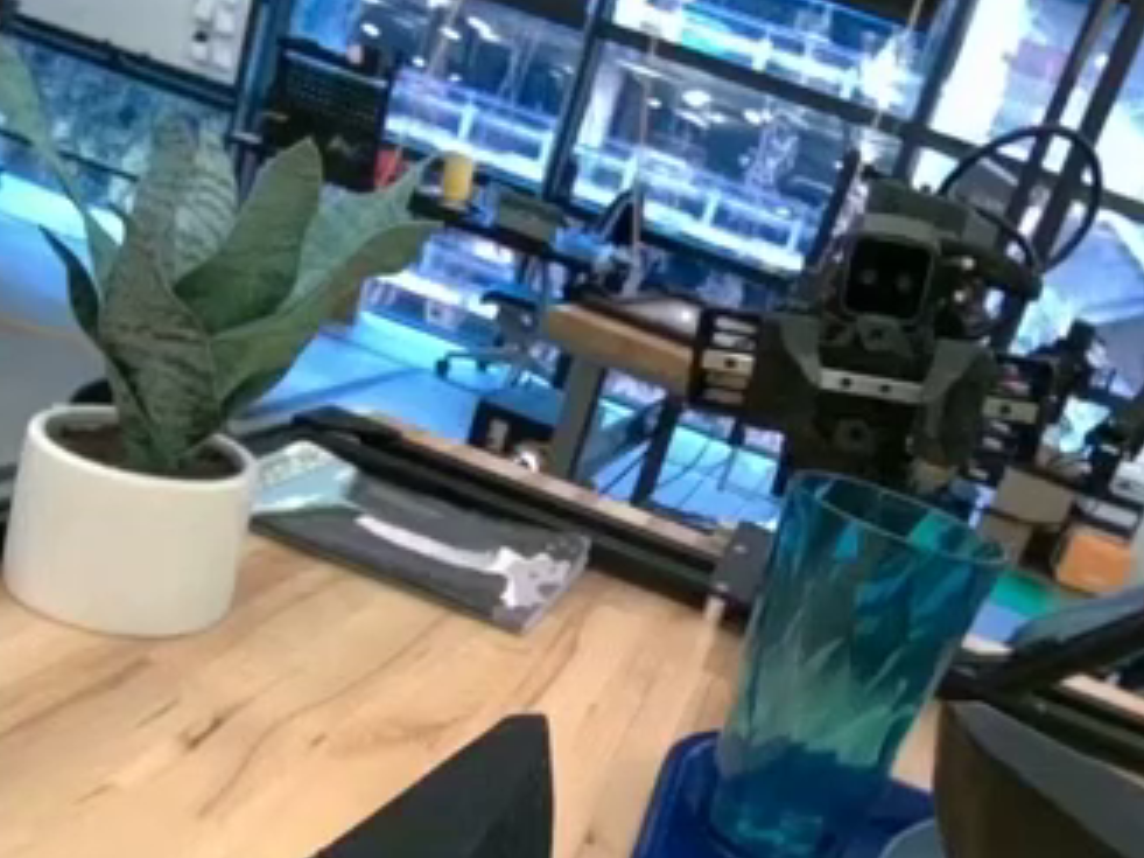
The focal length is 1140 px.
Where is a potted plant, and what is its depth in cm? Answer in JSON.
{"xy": [225, 274], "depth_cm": 46.6}
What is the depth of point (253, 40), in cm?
447.0
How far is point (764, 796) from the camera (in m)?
0.470
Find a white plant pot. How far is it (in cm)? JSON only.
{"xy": [124, 544], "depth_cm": 48.2}
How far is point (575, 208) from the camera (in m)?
4.607
